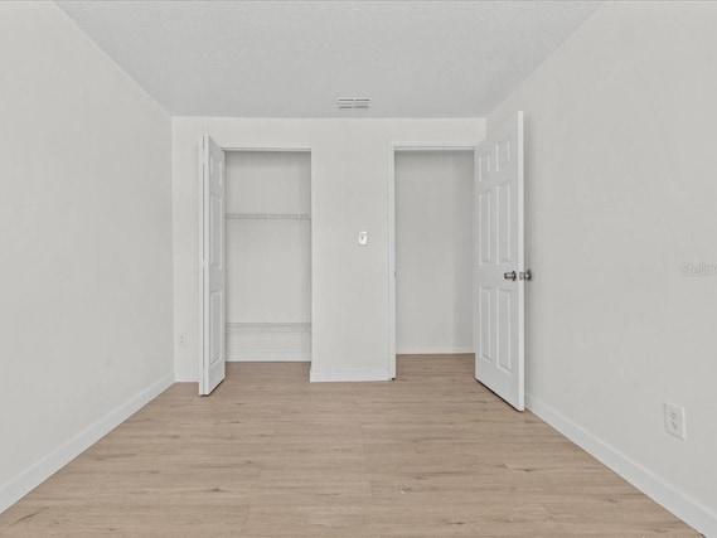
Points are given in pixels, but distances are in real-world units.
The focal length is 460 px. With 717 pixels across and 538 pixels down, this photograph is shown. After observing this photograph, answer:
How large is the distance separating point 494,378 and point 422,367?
44.6 inches

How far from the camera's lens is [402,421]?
2994mm

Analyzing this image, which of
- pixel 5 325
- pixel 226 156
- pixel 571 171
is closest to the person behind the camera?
pixel 5 325

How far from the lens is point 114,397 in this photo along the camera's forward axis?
284 cm

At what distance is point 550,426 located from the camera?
2899 mm

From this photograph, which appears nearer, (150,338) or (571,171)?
(571,171)

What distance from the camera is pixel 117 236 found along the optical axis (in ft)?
9.59

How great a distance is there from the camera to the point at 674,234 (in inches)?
76.8

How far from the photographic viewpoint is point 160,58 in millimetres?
2891

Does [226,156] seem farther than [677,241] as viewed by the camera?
Yes

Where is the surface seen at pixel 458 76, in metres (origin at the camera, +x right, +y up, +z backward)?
(0.70, 1.37, -3.27)

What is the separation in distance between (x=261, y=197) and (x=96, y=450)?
3.14 metres

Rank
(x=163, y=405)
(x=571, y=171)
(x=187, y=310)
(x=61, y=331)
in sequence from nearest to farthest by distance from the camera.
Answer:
1. (x=61, y=331)
2. (x=571, y=171)
3. (x=163, y=405)
4. (x=187, y=310)

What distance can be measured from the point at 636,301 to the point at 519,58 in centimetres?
177

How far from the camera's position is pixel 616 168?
233cm

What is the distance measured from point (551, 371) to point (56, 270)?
292cm

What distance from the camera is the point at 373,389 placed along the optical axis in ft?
12.4

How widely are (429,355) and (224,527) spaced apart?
3.69 metres

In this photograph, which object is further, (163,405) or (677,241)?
(163,405)

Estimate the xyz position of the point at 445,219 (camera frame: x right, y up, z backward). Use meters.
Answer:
(1.02, 0.58, -5.44)

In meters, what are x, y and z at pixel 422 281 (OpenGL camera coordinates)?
(0.75, -0.15, -5.42)

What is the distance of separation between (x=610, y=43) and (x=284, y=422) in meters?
2.84

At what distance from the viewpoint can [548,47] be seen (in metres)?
2.88
